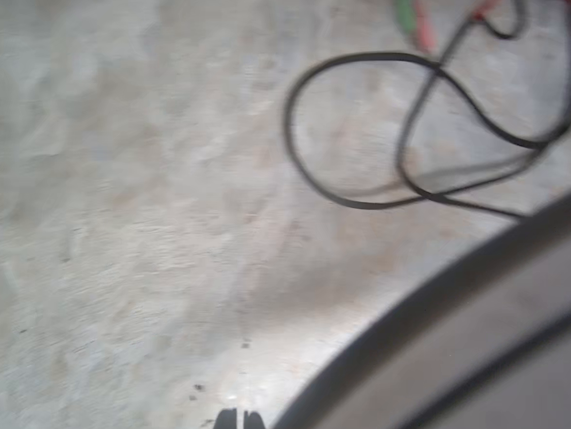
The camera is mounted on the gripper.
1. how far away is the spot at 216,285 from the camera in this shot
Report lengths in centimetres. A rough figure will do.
24
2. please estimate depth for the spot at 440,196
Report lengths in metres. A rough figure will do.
0.28
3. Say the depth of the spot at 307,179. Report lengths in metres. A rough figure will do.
0.26
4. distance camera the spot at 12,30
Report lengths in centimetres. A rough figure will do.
21
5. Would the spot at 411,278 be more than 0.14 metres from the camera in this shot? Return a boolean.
True
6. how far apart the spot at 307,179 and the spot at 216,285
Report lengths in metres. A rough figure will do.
0.10
